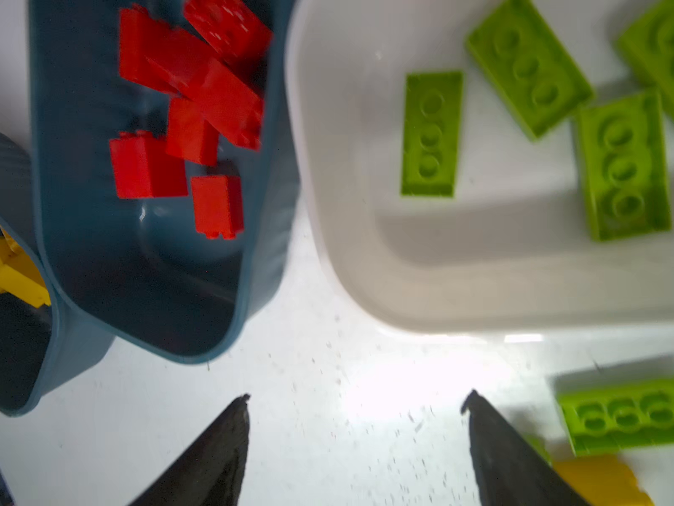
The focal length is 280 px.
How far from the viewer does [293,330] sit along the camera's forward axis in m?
0.230

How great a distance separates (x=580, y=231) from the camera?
0.149 m

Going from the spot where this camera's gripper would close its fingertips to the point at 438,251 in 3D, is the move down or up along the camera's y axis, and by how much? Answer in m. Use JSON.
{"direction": "up", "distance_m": 0.050}

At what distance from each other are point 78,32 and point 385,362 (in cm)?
28.3

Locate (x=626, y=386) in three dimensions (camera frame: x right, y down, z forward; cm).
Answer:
(16.8, 7.3, 15.1)

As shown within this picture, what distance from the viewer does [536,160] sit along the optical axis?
0.492 feet

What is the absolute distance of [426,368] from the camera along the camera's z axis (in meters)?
0.197

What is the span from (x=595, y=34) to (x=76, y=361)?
424mm

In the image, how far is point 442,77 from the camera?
0.149 m

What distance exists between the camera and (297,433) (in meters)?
0.248

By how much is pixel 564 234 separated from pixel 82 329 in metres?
0.351

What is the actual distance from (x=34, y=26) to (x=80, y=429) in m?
0.383

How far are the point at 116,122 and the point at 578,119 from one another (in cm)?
29.8

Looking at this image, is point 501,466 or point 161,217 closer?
point 501,466

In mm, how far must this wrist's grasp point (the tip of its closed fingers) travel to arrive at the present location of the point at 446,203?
124

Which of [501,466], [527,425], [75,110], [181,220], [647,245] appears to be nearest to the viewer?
[501,466]

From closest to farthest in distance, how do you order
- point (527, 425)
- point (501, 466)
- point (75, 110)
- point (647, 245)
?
1. point (501, 466)
2. point (647, 245)
3. point (527, 425)
4. point (75, 110)

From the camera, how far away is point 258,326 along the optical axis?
0.242 m

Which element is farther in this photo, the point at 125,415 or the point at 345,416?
the point at 125,415

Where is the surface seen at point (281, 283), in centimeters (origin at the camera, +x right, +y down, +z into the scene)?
(-4.2, 2.3, 22.7)

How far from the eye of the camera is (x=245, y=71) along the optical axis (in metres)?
0.194

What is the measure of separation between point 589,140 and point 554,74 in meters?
0.036

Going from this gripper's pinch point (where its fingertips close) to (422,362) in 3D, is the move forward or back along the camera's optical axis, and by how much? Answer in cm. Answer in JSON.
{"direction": "forward", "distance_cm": 10.2}

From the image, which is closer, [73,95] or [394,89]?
[394,89]

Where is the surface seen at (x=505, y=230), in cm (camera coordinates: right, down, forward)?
(10.2, -1.3, 16.2)

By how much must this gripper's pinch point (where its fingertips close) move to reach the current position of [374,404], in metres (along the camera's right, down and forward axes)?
(0.022, 0.059, 0.121)

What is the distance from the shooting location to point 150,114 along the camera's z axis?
0.233 metres
